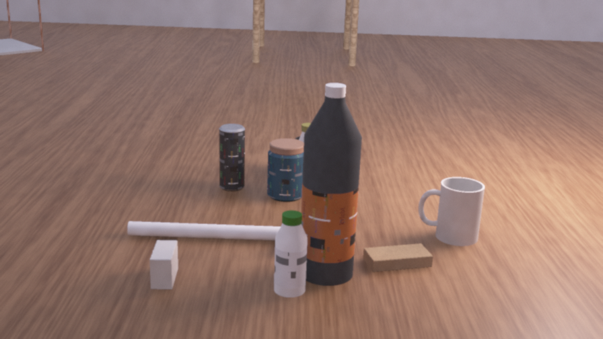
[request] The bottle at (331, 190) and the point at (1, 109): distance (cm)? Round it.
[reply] The distance is about 132 cm.
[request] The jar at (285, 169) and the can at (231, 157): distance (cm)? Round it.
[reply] The distance is about 12 cm.
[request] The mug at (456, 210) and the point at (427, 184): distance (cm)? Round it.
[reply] The distance is about 31 cm.
